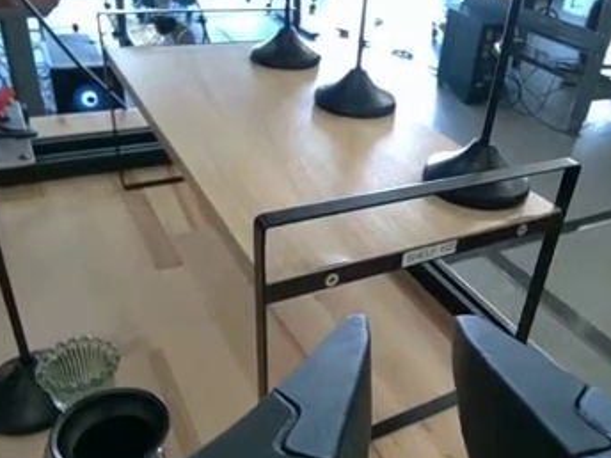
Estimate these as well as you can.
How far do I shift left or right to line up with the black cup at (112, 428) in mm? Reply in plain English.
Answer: Just about 90 millimetres left.
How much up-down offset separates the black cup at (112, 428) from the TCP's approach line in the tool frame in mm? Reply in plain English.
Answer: 59 millimetres down in the wrist view.
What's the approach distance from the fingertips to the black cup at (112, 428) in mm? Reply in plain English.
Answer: 51 millimetres.
